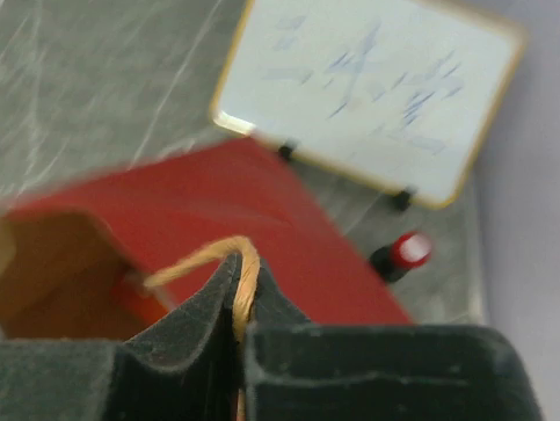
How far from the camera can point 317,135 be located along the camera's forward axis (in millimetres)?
519

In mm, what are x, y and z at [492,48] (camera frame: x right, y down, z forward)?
(234, -180, 509)

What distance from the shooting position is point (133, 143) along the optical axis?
20.36 inches

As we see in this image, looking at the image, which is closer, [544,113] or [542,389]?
[542,389]

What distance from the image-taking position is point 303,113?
0.516m

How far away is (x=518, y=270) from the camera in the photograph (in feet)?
1.711

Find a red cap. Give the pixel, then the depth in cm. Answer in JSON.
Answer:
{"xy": [408, 251], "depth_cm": 45.4}

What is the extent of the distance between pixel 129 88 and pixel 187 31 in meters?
0.116

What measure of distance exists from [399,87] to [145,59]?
0.309m

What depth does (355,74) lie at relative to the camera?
20.14 inches

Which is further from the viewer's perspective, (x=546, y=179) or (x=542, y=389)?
(x=546, y=179)

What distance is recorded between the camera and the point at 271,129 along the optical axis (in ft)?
1.698

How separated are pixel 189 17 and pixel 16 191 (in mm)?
311

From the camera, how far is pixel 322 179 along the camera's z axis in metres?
0.549

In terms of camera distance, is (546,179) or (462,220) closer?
(546,179)

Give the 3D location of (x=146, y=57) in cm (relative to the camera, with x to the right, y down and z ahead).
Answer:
(-16.7, -19.2, 56.2)

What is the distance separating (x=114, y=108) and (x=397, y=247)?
1.168ft

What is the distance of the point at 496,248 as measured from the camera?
55.9 cm
